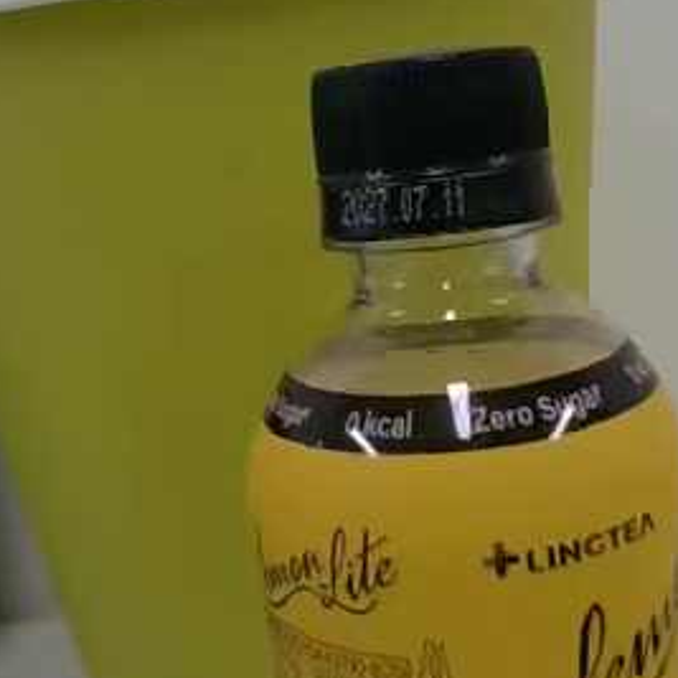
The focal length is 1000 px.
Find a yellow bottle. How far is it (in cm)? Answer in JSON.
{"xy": [476, 547], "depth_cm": 11.6}
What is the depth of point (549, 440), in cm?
11.8
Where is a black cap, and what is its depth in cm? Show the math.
Position in the image: (458, 140)
Endpoints: (315, 156), (548, 133)
Size in the image = √((548 − 315)² + (156 − 133)²) = 234 px
Physical size ≈ 3.0 cm
Distance from the camera = focal length × physical size / size in the image = 1000 × 3.0 / 234 = 12.8 cm
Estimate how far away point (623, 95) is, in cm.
38.1
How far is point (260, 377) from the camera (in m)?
0.225
